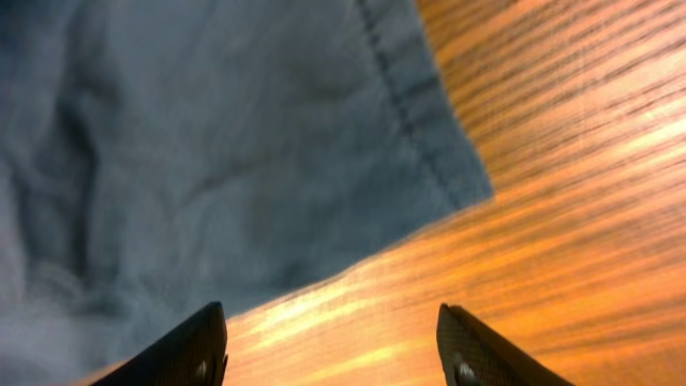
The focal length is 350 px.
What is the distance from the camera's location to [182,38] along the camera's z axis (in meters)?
0.103

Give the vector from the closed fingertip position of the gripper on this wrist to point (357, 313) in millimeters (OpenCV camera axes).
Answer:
(8, 17, 54)

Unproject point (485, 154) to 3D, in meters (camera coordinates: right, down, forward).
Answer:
(0.045, -0.012, 0.108)

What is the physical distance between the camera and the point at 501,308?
137mm

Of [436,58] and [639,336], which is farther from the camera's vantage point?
[639,336]

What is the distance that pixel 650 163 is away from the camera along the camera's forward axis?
0.103 m

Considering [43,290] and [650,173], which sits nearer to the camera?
[650,173]

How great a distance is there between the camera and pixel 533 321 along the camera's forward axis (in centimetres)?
13.8

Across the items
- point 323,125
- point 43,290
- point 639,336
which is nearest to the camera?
point 323,125

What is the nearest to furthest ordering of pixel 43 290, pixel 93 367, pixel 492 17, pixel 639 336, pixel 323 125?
pixel 492 17 → pixel 323 125 → pixel 639 336 → pixel 43 290 → pixel 93 367

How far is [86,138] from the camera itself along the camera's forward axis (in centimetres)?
12.5

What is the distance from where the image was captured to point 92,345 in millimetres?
189

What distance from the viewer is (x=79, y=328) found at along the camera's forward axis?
183mm

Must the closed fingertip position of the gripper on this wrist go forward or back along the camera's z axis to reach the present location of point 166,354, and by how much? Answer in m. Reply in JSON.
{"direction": "back", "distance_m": 0.031}

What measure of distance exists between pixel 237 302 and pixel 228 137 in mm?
79

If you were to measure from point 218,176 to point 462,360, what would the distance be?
9.6cm

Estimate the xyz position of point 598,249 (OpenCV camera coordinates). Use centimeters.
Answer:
(8.9, 2.0, 11.9)

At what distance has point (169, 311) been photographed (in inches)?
6.51

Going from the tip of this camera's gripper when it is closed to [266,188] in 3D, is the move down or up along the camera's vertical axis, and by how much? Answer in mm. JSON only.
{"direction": "up", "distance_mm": 36}

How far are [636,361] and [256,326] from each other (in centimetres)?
16.2

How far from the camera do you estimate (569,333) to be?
0.139 metres

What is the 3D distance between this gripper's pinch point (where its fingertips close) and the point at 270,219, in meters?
0.051

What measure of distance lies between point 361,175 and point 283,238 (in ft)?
0.136

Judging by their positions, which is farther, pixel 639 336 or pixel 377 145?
pixel 639 336

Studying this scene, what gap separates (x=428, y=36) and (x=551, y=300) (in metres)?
0.108

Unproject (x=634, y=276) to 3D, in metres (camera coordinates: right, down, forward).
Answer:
(0.104, 0.030, 0.122)

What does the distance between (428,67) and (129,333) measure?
0.191 meters
